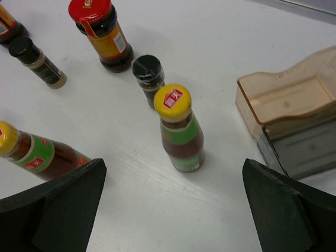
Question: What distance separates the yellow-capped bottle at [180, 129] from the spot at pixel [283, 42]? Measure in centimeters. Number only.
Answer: 33.2

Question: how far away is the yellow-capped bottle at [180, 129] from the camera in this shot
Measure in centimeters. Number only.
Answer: 22.1

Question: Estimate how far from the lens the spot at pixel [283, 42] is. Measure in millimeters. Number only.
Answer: 429

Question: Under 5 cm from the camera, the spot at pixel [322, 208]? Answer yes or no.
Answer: No

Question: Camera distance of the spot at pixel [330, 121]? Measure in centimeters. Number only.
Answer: 35.4

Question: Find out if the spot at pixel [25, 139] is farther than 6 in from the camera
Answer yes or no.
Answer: Yes

